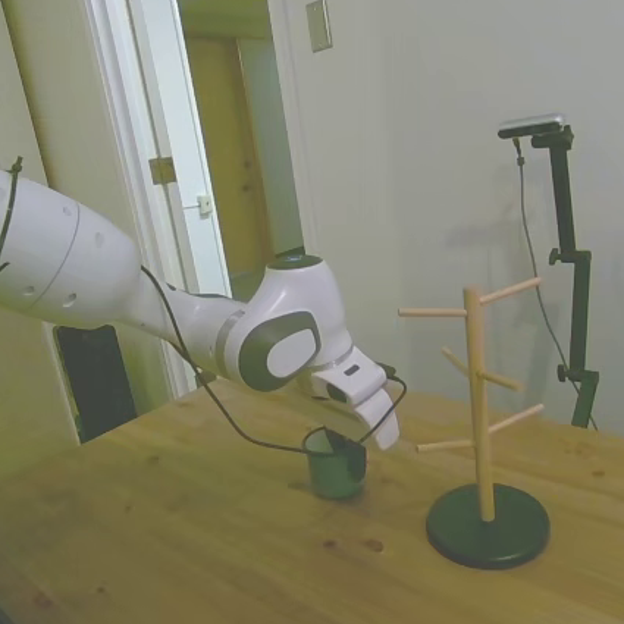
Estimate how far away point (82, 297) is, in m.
0.49
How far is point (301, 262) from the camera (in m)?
0.69
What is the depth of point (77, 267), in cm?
48.1
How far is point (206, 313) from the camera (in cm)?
70.7
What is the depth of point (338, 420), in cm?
77.3
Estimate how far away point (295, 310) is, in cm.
67.2
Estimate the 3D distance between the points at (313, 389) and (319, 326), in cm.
9.1
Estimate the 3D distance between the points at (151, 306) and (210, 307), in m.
0.08
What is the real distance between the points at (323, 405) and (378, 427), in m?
0.10
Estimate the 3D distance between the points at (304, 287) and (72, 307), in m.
0.26
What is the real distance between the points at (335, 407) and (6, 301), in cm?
42.3
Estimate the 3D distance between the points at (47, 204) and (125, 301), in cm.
11.2
